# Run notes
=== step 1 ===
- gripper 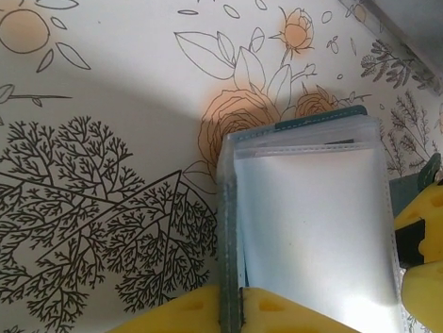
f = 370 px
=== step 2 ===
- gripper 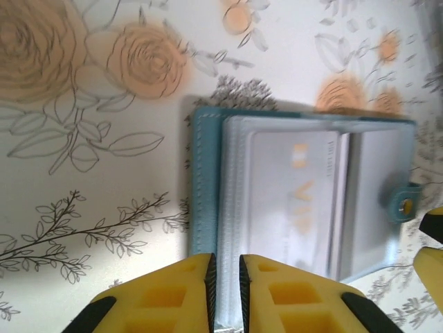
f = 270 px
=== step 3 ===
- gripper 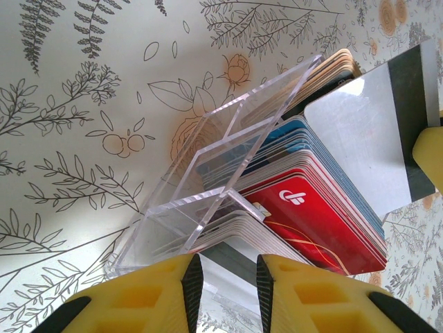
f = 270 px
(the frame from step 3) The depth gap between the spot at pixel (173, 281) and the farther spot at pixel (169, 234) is 4 cm.
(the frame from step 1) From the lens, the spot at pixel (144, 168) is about 12 cm away.
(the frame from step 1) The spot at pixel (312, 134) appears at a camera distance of 13 cm.
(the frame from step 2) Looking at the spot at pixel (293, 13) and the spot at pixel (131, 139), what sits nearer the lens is the spot at pixel (131, 139).
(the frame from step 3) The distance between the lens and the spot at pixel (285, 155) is 10 cm.
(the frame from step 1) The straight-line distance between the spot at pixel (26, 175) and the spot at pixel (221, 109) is 7 cm.
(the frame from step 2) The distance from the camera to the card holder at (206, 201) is 11 cm.
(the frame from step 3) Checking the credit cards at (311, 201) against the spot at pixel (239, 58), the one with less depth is the credit cards at (311, 201).
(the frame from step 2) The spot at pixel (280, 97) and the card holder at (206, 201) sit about 6 cm from each other.
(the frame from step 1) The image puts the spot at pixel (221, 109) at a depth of 13 cm.
